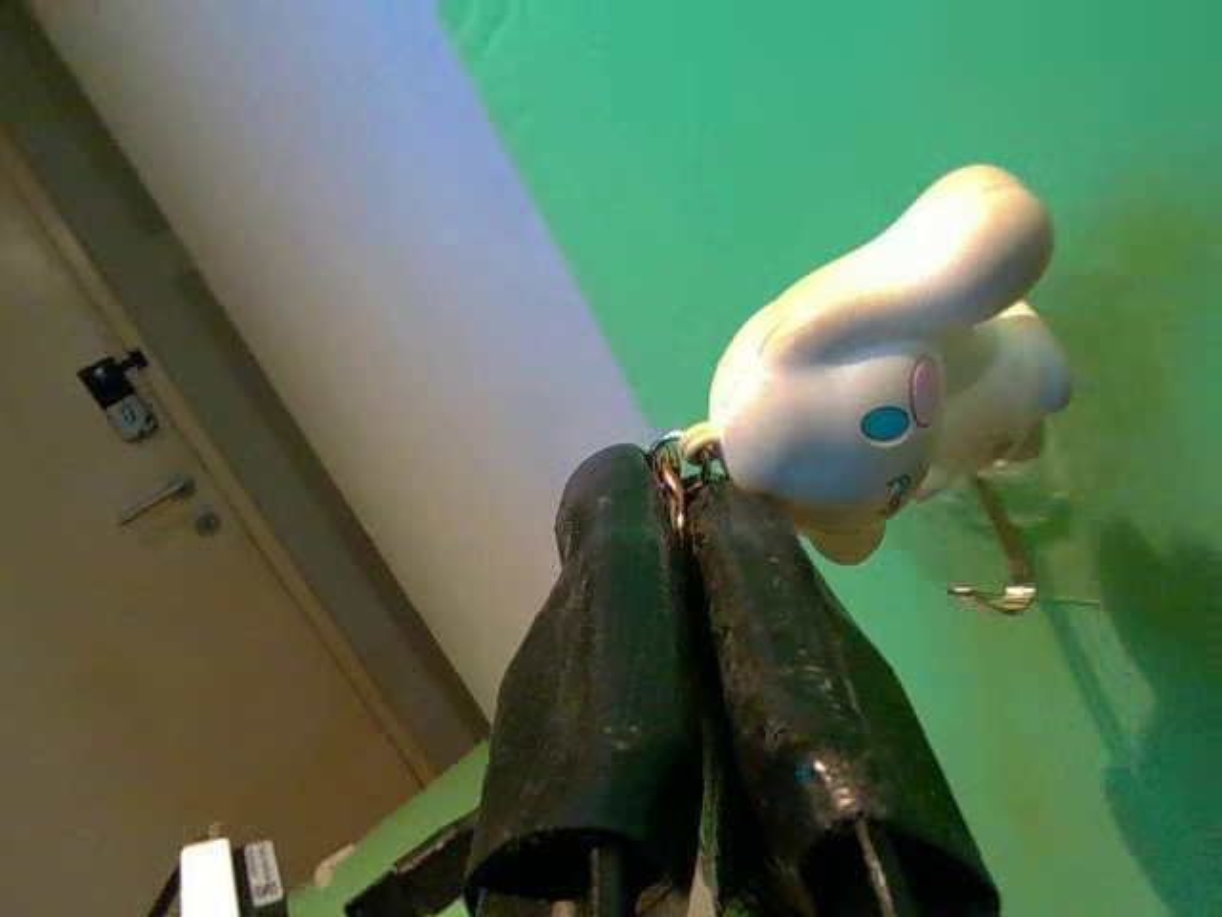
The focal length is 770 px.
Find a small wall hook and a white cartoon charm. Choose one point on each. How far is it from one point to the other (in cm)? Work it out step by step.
Small wall hook: at (1014, 598), depth ≈ 12.7 cm
White cartoon charm: at (883, 379), depth ≈ 8.6 cm
Gap in the image plane ≈ 4.9 cm
Depth gap = 12.7 − 8.6 = 4.1 cm
Straight-line distance = √(gap in the image plane² + depth gap²) = √(4.9² + 4.1²) = 6.4 cm
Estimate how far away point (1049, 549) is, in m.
0.12
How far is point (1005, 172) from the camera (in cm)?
8.4
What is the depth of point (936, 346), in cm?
8.8
